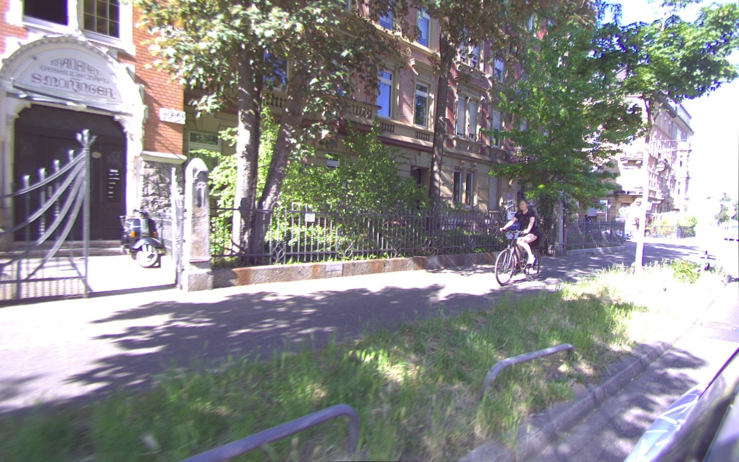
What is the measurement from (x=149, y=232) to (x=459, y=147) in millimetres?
14993

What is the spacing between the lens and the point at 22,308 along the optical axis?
447cm

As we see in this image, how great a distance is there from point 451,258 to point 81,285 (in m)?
7.66

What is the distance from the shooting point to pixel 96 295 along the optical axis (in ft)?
16.9

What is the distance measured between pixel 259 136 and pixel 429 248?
490 centimetres

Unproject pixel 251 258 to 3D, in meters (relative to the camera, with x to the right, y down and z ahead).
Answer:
(-1.99, 0.54, 6.73)

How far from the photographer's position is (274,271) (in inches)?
263

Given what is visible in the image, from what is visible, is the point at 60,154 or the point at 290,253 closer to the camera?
the point at 290,253

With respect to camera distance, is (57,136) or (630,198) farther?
(630,198)

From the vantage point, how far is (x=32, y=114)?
8.55 metres

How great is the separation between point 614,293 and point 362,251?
482cm

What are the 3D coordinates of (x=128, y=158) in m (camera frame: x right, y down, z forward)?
(-5.87, -1.64, 9.49)

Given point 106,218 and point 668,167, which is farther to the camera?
point 668,167

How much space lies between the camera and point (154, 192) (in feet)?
31.3

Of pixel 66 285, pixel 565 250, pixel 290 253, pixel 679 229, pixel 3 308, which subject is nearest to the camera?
pixel 3 308

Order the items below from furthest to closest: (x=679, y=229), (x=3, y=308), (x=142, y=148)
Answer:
(x=679, y=229) → (x=142, y=148) → (x=3, y=308)

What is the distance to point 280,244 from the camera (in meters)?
7.21

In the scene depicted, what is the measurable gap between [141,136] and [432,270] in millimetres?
7778

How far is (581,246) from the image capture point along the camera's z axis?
15.2 meters

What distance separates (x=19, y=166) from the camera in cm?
842

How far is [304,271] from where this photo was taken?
7.07 metres

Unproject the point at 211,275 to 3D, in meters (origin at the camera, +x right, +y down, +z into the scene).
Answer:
(-2.39, 0.74, 5.95)

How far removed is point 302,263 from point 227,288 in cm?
149
